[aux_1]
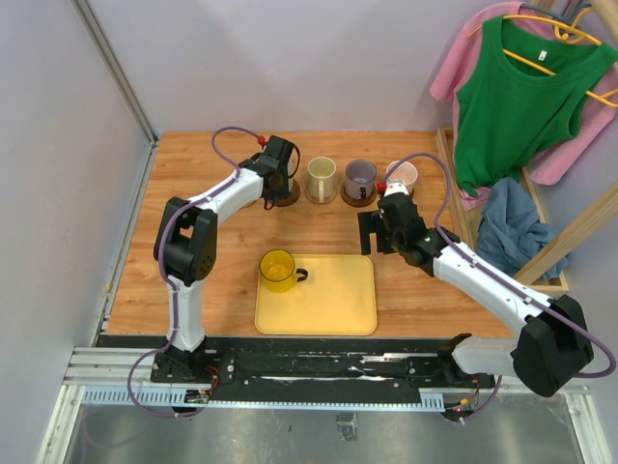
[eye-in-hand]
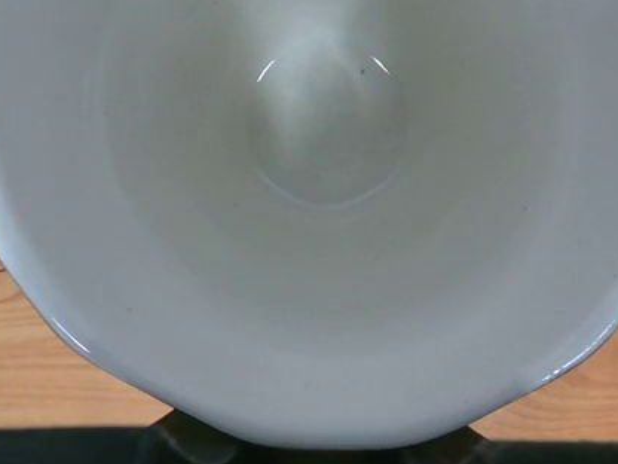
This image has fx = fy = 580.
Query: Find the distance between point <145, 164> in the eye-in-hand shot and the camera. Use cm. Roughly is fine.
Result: 10 centimetres
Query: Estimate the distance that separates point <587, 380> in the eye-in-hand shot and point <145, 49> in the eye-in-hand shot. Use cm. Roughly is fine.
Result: 19 centimetres
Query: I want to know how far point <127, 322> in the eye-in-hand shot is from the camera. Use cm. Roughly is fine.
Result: 8 centimetres
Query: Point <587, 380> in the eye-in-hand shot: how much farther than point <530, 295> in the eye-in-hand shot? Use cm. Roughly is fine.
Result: 13 centimetres
